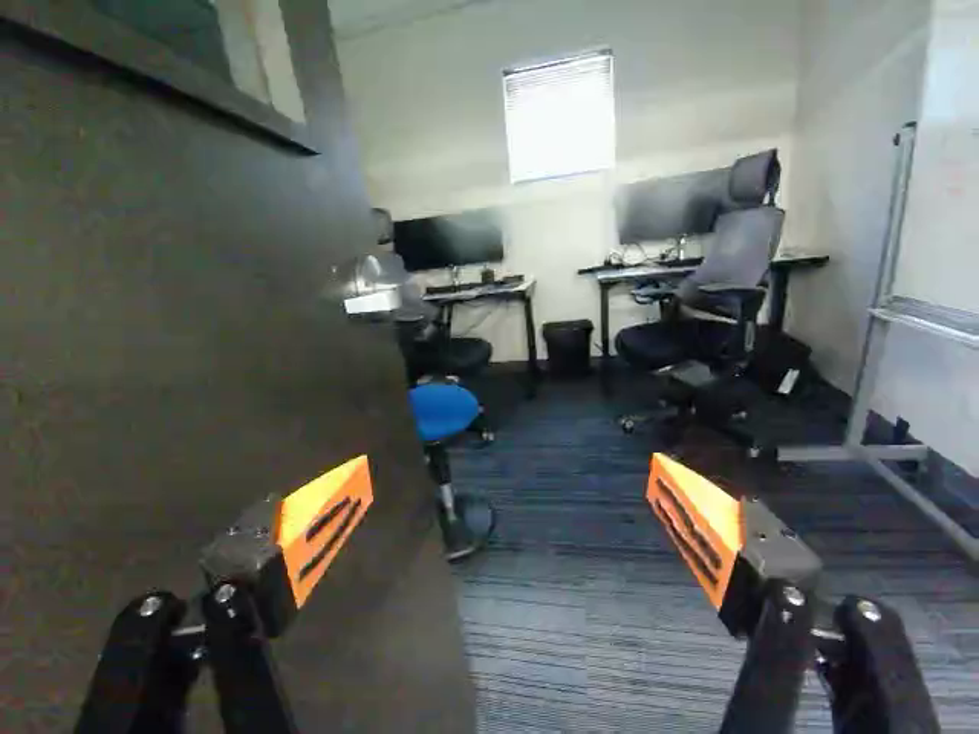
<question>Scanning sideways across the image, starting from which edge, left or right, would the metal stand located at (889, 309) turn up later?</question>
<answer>Left.</answer>
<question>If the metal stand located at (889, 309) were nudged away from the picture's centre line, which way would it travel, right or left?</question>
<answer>Right.</answer>
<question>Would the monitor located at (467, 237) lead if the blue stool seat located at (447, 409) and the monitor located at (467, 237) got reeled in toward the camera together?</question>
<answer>No.</answer>
